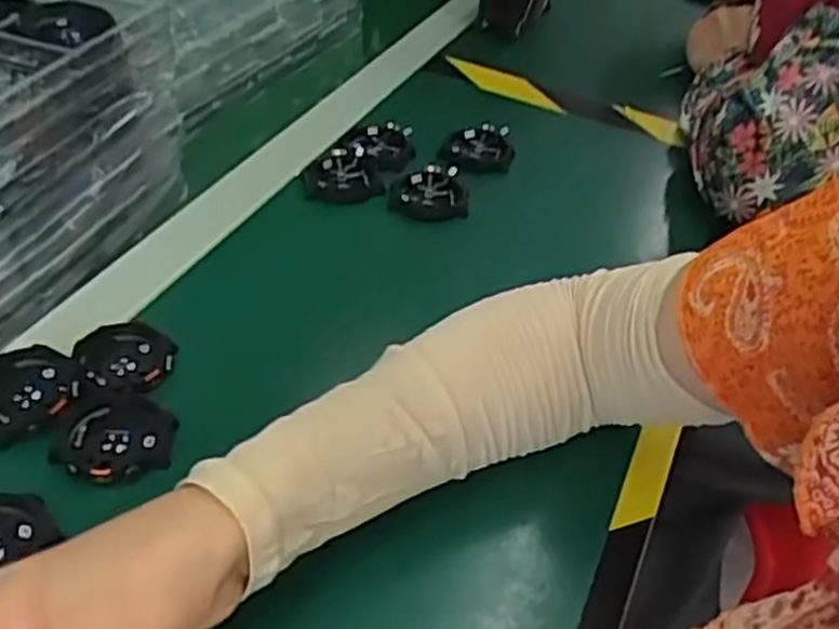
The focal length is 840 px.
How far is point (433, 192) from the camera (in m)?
0.575
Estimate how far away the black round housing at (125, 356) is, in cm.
43.9
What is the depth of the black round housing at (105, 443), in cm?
40.1
